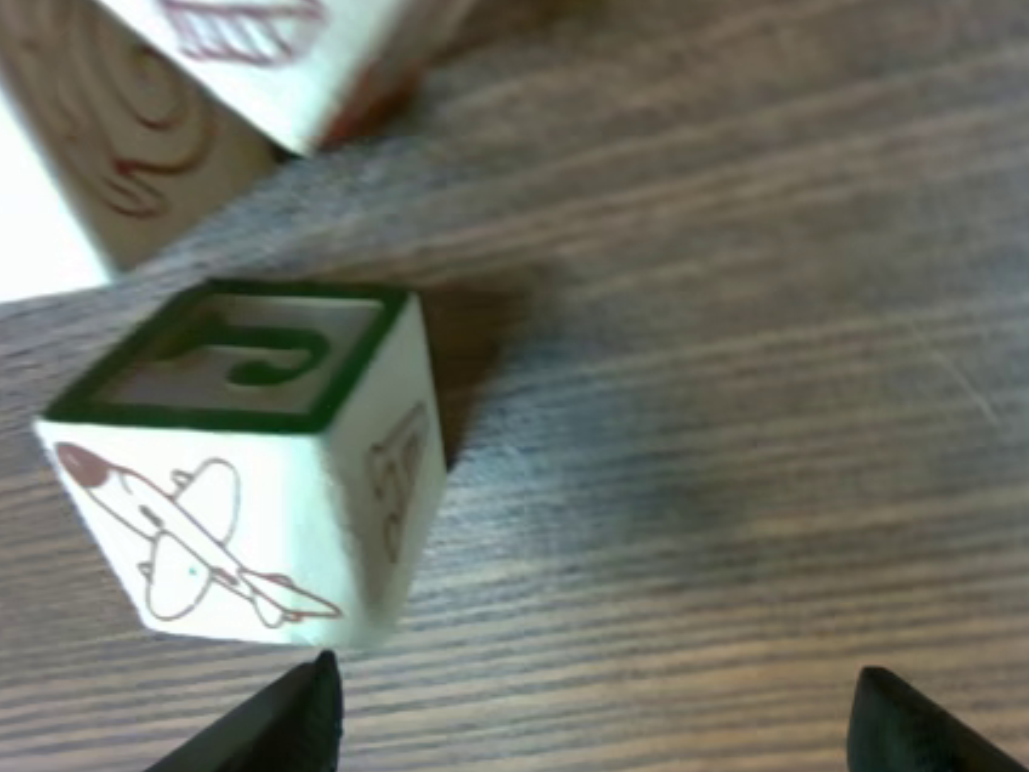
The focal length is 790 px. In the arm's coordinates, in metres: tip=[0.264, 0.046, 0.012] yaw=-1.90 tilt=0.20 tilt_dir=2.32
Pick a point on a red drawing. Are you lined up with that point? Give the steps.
Red drawing: at (248, 20)
Spot straight below the gripper: (610, 555)
Gap right in the image: about -0.021 m
Gap up in the image: about 0.075 m
Image right, in the arm's axes = (cos(yaw), sin(yaw)) = (cos(-1.90), sin(-1.90)) = (-0.323, -0.946)
Image up, in the arm's axes = (-sin(yaw), cos(yaw)) = (0.946, -0.323)
Move = gap right * image right + gap up * image up = -0.021 * (-0.323, -0.946) + 0.075 * (0.946, -0.323) = (0.078, -0.004) m
Target = tip + move = (0.264, 0.046) + (0.078, -0.004) = (0.342, 0.042) m
Distance to move = sqrt(0.078^2 + (-0.004)^2) = 0.078 m
Lined up (within 0.02 m)? 0.078 >= 0.02, so no
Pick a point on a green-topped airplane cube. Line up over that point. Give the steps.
Green-topped airplane cube: at (243, 438)
Spot straight below the gripper: (610, 555)
Gap right in the image: about -0.031 m
Gap up in the image: about 0.041 m
Image right, in the arm's axes = (cos(yaw), sin(yaw)) = (cos(-1.90), sin(-1.90)) = (-0.323, -0.946)
Image up, in the arm's axes = (-sin(yaw), cos(yaw)) = (0.946, -0.323)
Move = gap right * image right + gap up * image up = -0.031 * (-0.323, -0.946) + 0.041 * (0.946, -0.323) = (0.049, 0.016) m
Target = tip + move = (0.264, 0.046) + (0.049, 0.016) = (0.313, 0.062) m
Distance to move = sqrt(0.049^2 + 0.016^2) = 0.052 m
Lined up before the move (within 0.02 m)? 0.052 >= 0.02, so no
